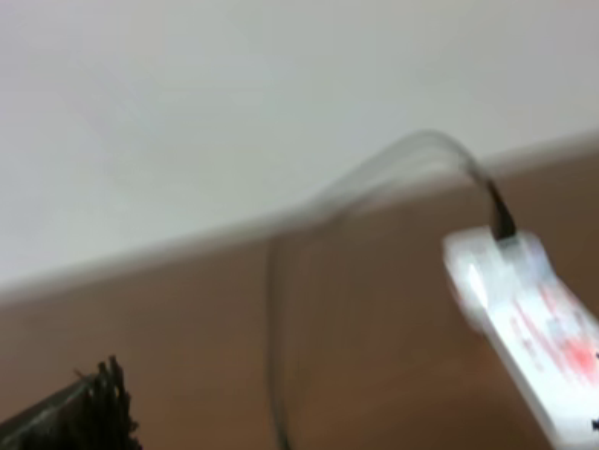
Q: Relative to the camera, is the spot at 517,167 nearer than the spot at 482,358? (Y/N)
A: N
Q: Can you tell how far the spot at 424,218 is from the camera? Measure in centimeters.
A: 54.0
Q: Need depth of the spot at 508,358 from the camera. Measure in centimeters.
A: 31.3
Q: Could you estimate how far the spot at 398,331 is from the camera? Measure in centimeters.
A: 39.0
